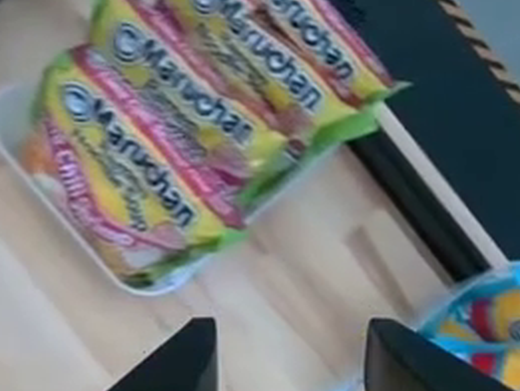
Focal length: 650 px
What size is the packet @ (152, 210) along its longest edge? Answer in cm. 11.9
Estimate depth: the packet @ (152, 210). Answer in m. 0.328
